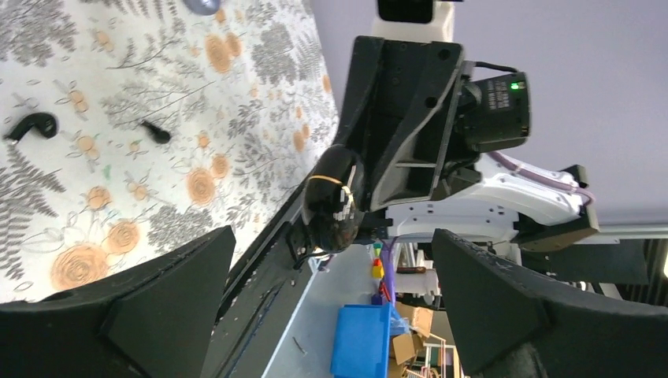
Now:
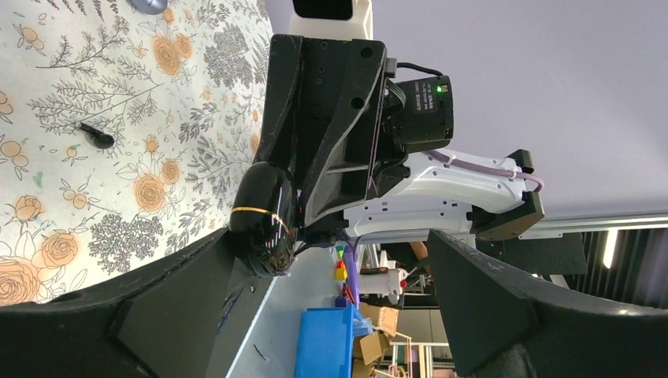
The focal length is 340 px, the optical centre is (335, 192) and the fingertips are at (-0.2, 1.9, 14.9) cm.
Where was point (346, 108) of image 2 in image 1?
[419, 106]
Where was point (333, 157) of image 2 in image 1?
[402, 151]
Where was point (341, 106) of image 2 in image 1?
[415, 105]
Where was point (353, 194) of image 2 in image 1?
[417, 190]
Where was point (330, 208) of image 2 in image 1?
[395, 199]
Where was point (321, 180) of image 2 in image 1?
[390, 171]
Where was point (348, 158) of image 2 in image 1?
[416, 155]
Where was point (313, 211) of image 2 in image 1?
[380, 198]
